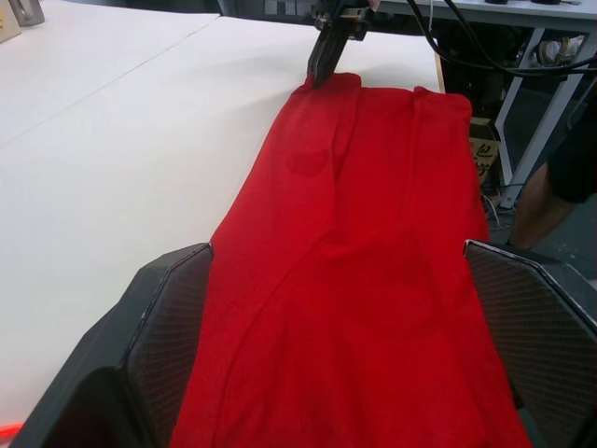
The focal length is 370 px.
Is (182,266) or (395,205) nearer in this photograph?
(182,266)

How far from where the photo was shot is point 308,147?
0.317m

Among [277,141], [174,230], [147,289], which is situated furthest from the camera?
[277,141]

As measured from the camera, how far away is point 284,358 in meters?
0.174

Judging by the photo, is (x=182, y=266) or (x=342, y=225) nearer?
(x=182, y=266)

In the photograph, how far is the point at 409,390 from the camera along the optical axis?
16.5 centimetres

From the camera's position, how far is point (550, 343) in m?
0.067

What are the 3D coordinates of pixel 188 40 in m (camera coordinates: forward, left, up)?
(0.589, 0.174, 0.295)

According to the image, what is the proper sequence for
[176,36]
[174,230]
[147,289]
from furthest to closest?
1. [176,36]
2. [174,230]
3. [147,289]

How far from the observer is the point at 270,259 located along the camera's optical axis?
0.222 m

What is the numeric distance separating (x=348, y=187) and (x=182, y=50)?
408 mm

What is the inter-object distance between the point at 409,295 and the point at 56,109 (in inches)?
15.66

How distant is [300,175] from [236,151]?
0.241 feet

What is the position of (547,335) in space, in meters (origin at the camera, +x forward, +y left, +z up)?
(0.068, -0.047, -0.021)

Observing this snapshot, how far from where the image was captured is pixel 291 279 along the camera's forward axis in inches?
8.21

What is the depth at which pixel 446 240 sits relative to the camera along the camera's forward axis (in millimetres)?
238

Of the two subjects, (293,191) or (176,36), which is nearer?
(293,191)

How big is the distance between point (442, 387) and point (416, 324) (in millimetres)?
34

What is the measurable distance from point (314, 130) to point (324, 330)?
0.211 m

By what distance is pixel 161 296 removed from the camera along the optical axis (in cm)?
6.8

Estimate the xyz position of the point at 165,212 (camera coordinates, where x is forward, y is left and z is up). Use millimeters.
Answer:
(261, 93, 8)

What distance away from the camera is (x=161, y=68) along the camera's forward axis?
0.484m

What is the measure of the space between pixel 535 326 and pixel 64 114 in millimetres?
440
